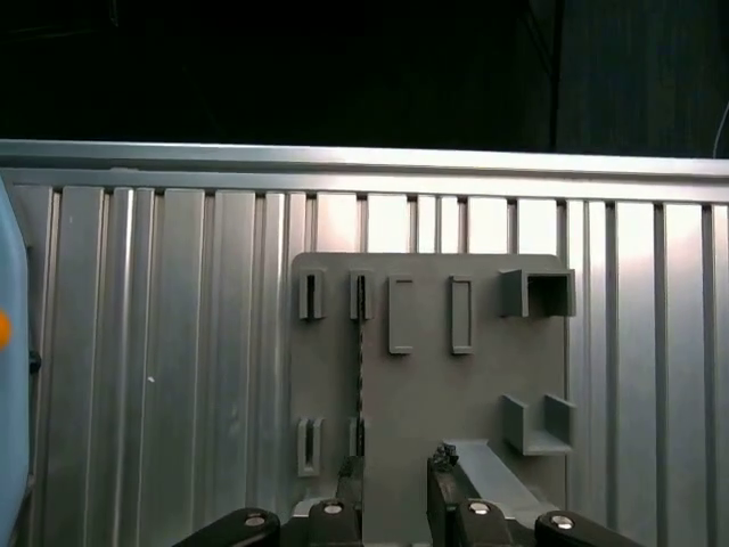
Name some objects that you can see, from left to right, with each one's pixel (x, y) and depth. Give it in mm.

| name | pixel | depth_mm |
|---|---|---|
| gray rectangular bar | [401, 287] | 337 |
| gray plastic board | [441, 356] | 344 |
| gray rectangular bar | [461, 286] | 338 |

